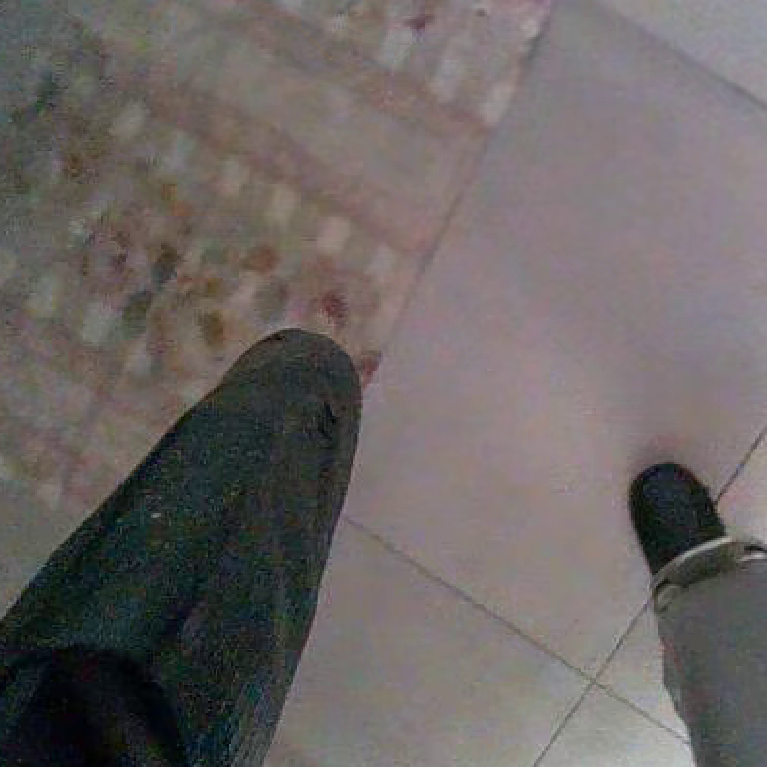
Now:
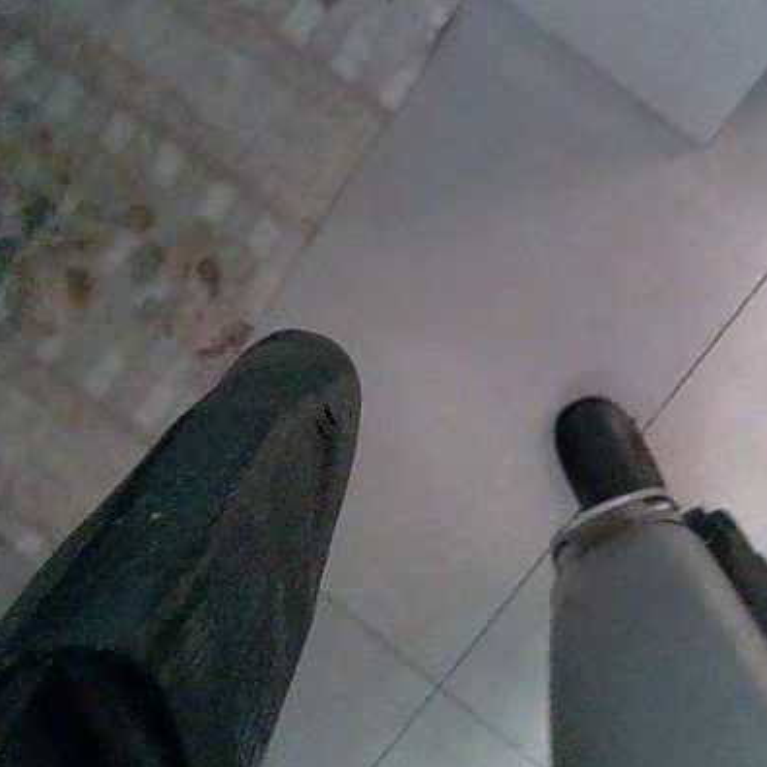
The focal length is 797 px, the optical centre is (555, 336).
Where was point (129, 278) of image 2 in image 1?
[258, 317]
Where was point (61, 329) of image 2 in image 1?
[200, 371]
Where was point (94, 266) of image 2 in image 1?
[225, 309]
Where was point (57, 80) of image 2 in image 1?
[170, 134]
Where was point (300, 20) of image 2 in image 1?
[393, 47]
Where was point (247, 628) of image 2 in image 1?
on the gripper
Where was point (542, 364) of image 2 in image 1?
[666, 361]
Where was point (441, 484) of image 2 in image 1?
[578, 487]
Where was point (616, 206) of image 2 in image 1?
[726, 198]
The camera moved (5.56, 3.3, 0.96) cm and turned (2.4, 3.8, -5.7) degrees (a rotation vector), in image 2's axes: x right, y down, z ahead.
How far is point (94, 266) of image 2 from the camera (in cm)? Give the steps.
In image 1: (225, 309)
Lens distortion: small
Corrected for the turn = (225, 309) rotated by (-2.4, -3.8, 5.7) degrees = (165, 306)
Parallax in x = 165 - 94 = 71 px
Pixels from centre = 165 - 555 = -390 px
Depth = (focal length × move right - pixels from centre × move ahead) / parallax = (797 × 5.56 - (-390) × 0.96) / 71 = (4431.32 - (-374.4)) / 71 = 4805.72 / 71 = 67.7 cm
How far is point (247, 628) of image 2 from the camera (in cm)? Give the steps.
In image 1: it moves with the camera, so can't triangulate
Depth ≈ 6.9 cm
